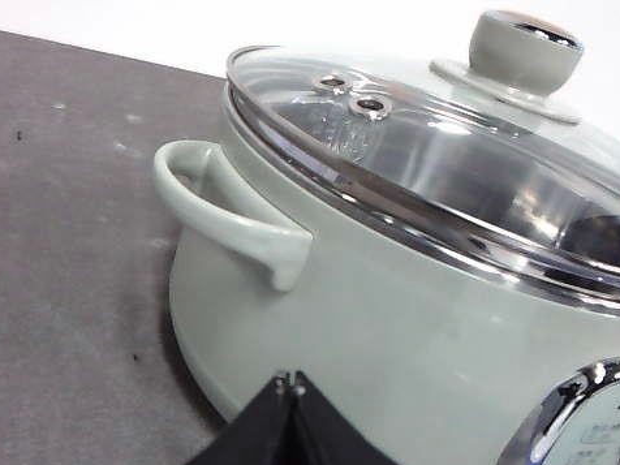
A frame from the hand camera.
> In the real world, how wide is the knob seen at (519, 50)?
3.0 centimeters
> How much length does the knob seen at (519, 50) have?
4.2 centimeters
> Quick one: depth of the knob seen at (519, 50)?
23.5 centimeters
